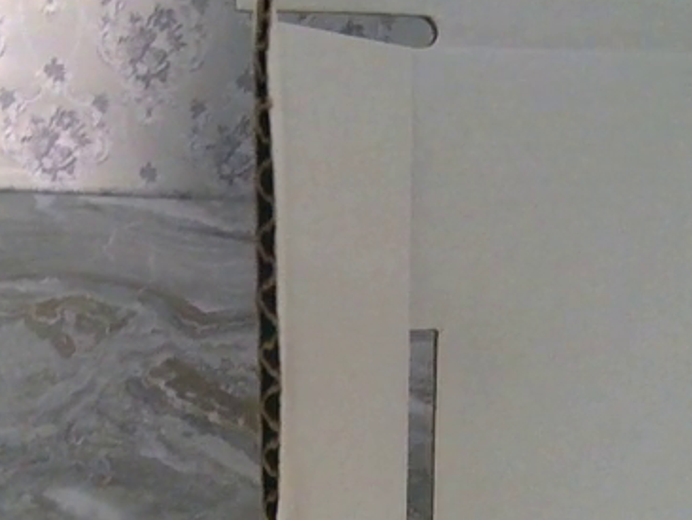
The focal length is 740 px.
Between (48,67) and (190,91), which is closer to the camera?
(48,67)

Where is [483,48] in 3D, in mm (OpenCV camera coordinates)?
(19, -29, 109)

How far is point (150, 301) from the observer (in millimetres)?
394

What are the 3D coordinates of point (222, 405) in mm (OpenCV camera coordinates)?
(-58, 68, 338)

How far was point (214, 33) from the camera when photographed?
451mm

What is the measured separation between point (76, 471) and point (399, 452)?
22.3 centimetres

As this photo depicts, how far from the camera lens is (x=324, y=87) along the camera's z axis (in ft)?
0.31

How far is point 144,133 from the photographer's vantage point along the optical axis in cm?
47.1

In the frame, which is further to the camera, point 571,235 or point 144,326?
point 144,326

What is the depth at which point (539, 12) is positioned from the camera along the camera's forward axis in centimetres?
11.3

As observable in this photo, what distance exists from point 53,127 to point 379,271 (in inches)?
16.02

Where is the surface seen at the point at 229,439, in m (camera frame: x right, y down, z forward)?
(-0.052, 0.080, 0.321)

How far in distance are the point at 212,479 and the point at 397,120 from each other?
0.23 metres

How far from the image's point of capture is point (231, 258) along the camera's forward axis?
445 millimetres

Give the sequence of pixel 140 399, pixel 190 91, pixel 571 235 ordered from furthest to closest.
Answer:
pixel 190 91
pixel 140 399
pixel 571 235

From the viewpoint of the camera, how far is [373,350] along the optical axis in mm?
103

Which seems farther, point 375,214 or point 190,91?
point 190,91

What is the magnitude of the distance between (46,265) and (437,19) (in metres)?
0.35

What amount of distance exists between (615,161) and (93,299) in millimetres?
318

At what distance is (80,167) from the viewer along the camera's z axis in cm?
47.2

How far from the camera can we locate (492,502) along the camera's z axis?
12.2 cm

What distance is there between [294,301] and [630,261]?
66 millimetres

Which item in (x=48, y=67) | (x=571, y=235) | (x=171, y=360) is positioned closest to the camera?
(x=571, y=235)
